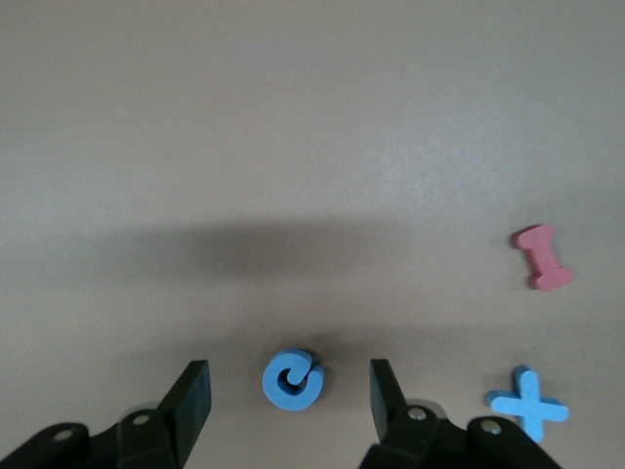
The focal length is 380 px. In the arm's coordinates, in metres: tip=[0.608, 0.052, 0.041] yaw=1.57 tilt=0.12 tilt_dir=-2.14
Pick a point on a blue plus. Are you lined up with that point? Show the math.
Blue plus: pixel (532, 409)
Where the gripper would land: (302, 341)
Offset right in the picture ~ 0.118 m
Offset up in the picture ~ -0.032 m
Picture right, in the arm's axes = (cos(yaw), sin(yaw)) = (cos(1.57), sin(1.57)) = (0.001, 1.000)
Picture up, in the arm's axes = (-sin(yaw), cos(yaw)) = (-1.000, 0.001)
Move = offset right * picture right + offset up * picture up = 0.118 * (0.001, 1.000) + (-0.032) * (-1.000, 0.001) = (0.032, 0.118) m
New position = tip + move = (0.608, 0.052) + (0.032, 0.118) = (0.640, 0.170) m
Length of the move = sqrt(0.032**2 + 0.118**2) = 0.122 m
Lined up (within 0.02 m)? 0.122 >= 0.02, so no
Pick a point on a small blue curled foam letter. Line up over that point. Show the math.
Small blue curled foam letter: pixel (285, 388)
Where the gripper would land: (302, 341)
Offset right in the picture ~ -0.009 m
Offset up in the picture ~ -0.024 m
Picture right, in the arm's axes = (cos(yaw), sin(yaw)) = (cos(1.57), sin(1.57)) = (0.001, 1.000)
Picture up, in the arm's axes = (-sin(yaw), cos(yaw)) = (-1.000, 0.001)
Move = offset right * picture right + offset up * picture up = -0.009 * (0.001, 1.000) + (-0.024) * (-1.000, 0.001) = (0.024, -0.009) m
New position = tip + move = (0.608, 0.052) + (0.024, -0.009) = (0.632, 0.043) m
Length of the move = sqrt(0.024**2 + (-0.009)**2) = 0.026 m
Already lined up (within 0.02 m)? 0.026 >= 0.02, so no
